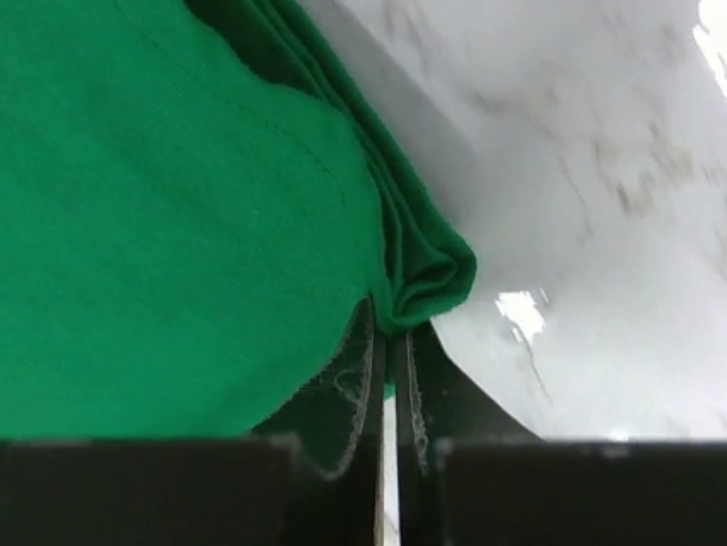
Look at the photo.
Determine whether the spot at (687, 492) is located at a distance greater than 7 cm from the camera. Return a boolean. false
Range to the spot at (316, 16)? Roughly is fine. 13 cm, roughly.
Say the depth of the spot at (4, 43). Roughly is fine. I'd estimate 15 cm.
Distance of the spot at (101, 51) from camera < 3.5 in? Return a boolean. false
